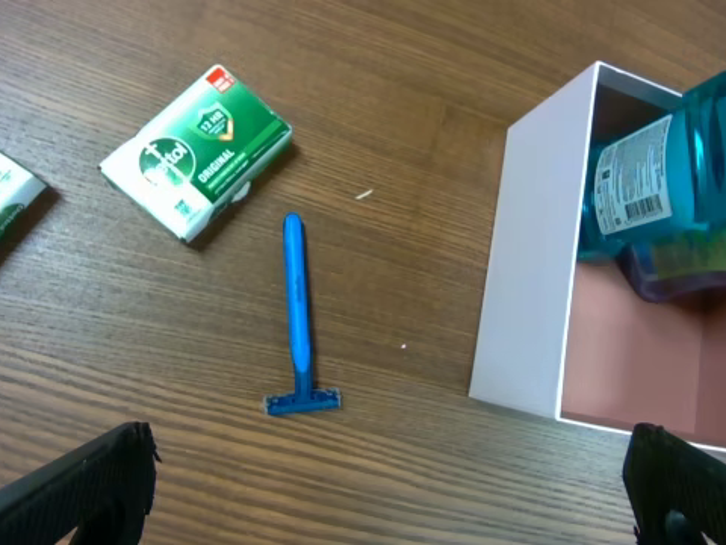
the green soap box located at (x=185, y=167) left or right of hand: left
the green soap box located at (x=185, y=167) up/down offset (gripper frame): up: 0.9 centimeters
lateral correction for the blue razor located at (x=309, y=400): left
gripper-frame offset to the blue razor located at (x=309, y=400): left: 4.6 centimeters, down: 11.4 centimeters, forward: 14.6 centimeters
